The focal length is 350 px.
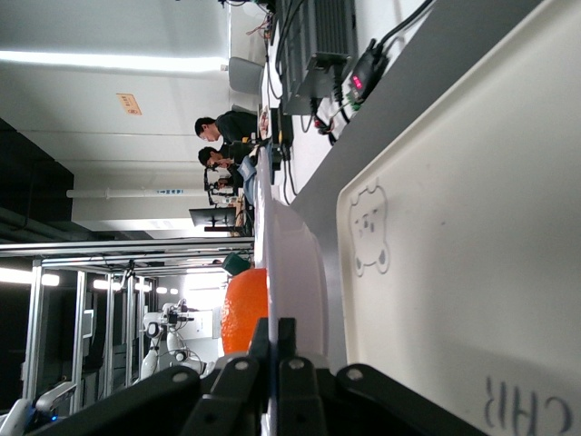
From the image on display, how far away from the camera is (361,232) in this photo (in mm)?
409

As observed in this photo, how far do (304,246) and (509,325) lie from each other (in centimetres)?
12.4

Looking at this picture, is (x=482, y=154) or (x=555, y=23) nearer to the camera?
(x=555, y=23)

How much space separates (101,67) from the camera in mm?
3057

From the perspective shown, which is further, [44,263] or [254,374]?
[44,263]

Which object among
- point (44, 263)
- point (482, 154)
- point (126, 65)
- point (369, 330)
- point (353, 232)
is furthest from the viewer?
point (126, 65)

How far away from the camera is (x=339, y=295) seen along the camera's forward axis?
1.628 ft

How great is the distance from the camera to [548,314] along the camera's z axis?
0.171 meters

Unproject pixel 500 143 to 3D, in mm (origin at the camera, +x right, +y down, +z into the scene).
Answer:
(118, -43, 199)

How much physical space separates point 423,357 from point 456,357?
0.042 metres

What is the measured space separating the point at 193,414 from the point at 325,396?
0.041m

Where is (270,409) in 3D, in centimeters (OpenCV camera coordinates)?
(-0.9, 7.4, 13.7)

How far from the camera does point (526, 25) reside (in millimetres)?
172

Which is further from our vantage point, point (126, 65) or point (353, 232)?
point (126, 65)

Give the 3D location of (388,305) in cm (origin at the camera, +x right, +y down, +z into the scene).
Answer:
(9.3, 8.4, 34.3)

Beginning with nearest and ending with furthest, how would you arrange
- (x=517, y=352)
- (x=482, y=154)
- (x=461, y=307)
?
1. (x=517, y=352)
2. (x=482, y=154)
3. (x=461, y=307)

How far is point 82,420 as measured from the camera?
9.2 centimetres

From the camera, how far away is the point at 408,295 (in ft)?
0.993

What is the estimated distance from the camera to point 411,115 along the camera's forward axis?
0.303 meters

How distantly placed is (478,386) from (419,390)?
7.8 centimetres

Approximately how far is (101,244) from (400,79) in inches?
54.49

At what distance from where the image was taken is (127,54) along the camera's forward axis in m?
3.066

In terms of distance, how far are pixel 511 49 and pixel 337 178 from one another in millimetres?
330
